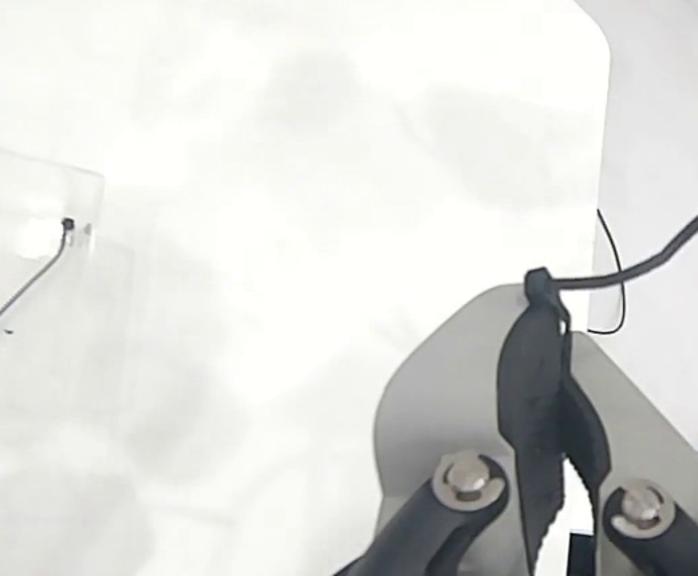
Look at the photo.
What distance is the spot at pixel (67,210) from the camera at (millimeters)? 303 mm
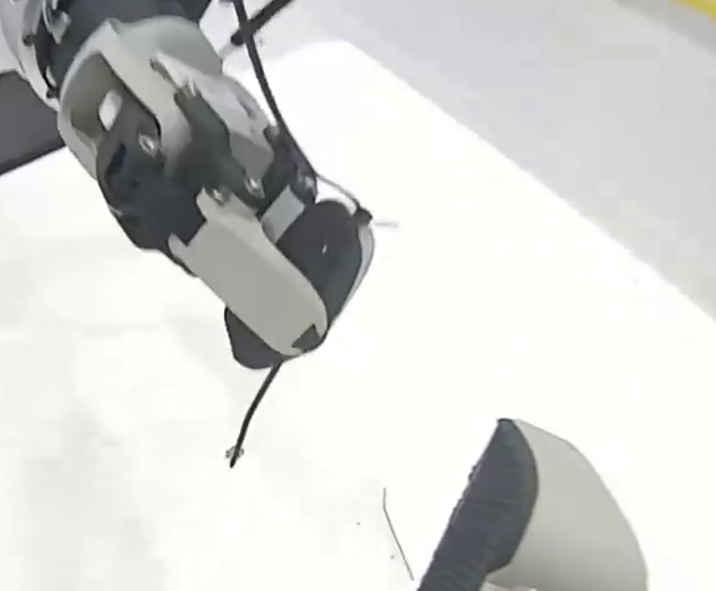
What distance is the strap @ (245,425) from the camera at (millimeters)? 399 mm
